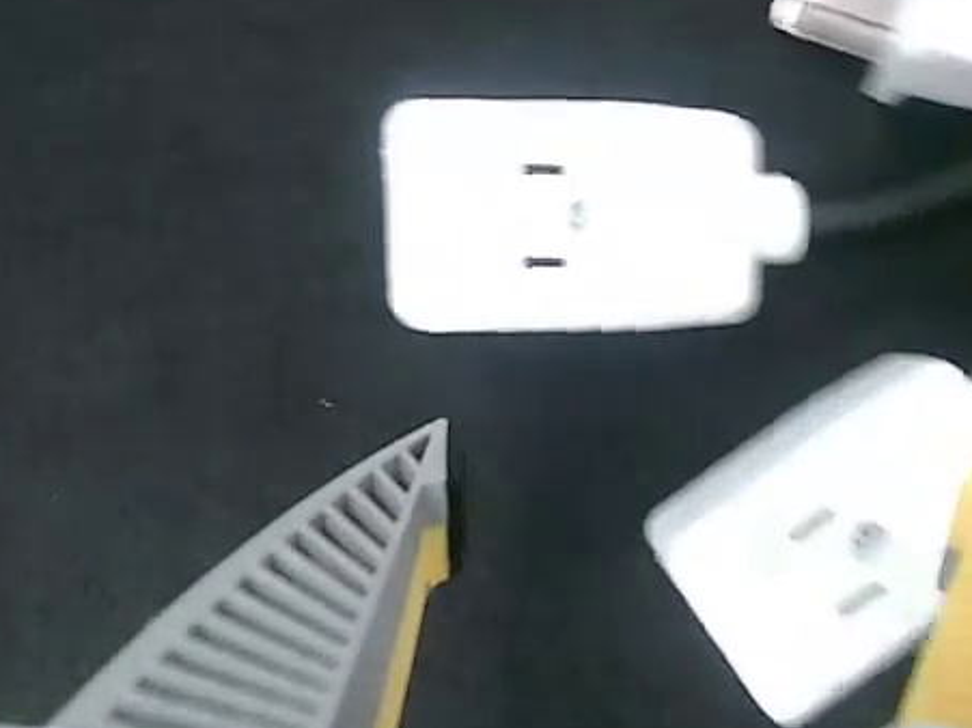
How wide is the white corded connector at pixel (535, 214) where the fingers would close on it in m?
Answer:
0.03
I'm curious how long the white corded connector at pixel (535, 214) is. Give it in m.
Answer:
0.06
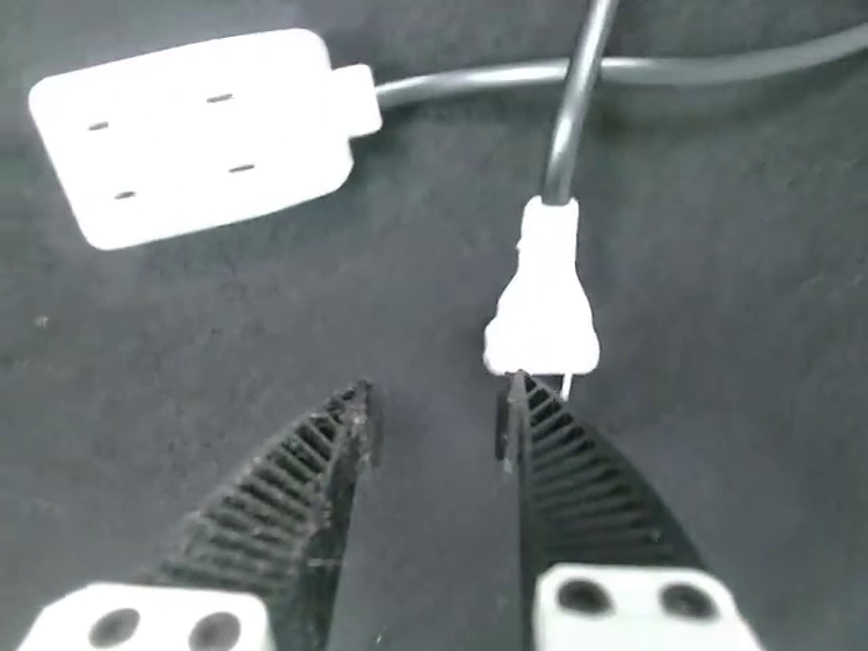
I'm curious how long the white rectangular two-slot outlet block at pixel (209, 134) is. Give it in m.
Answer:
0.06
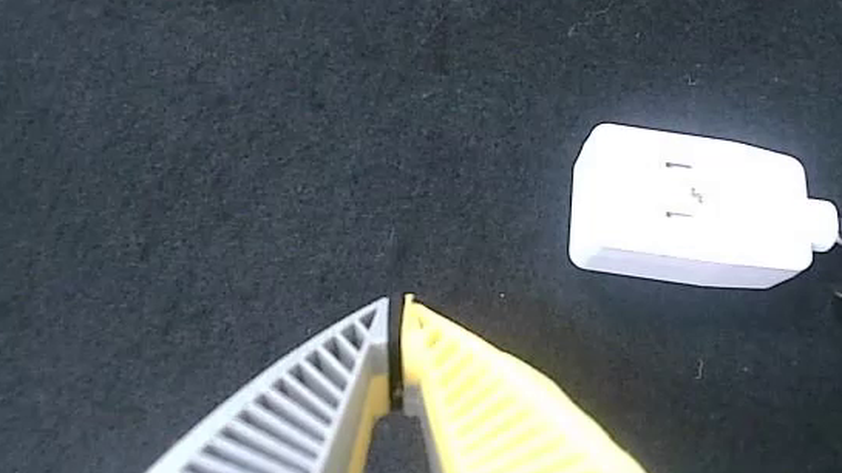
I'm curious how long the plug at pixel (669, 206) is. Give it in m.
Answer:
0.06
